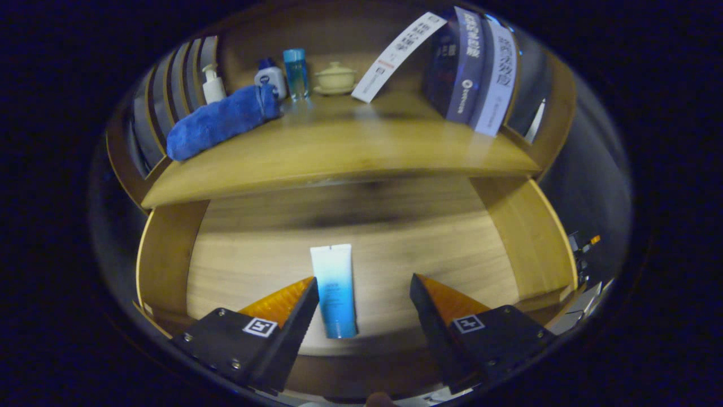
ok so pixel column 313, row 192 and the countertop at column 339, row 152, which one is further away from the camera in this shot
pixel column 313, row 192
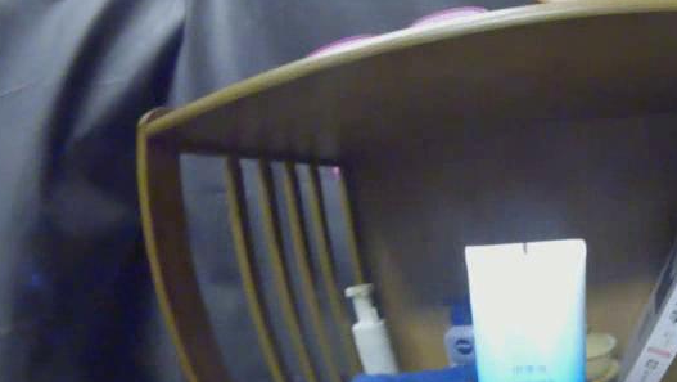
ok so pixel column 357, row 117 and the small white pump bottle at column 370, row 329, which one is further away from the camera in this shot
the small white pump bottle at column 370, row 329
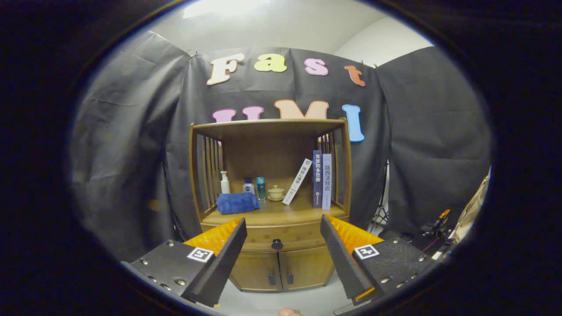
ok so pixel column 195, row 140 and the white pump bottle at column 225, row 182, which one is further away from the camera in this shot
the white pump bottle at column 225, row 182
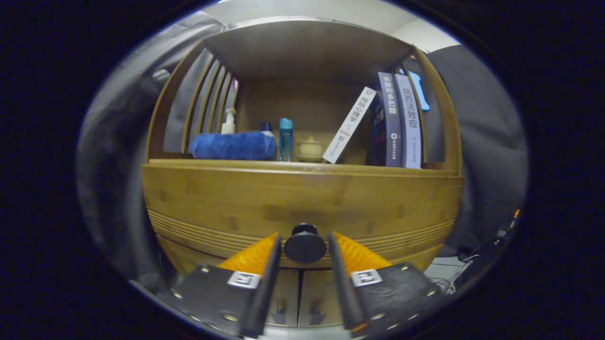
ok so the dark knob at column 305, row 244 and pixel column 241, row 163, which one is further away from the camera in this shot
pixel column 241, row 163
